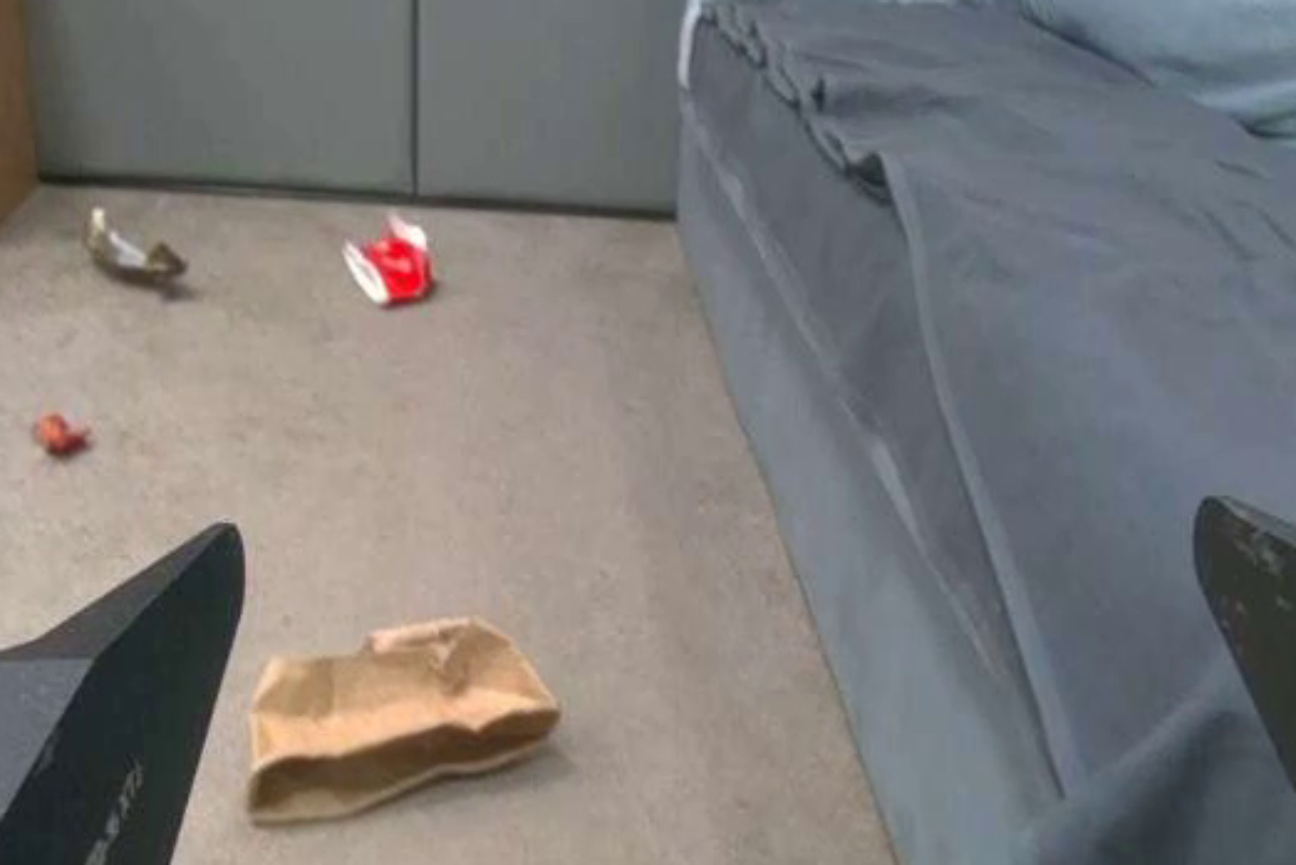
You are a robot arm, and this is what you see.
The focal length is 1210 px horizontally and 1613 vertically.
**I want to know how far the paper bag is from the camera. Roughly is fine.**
842 mm

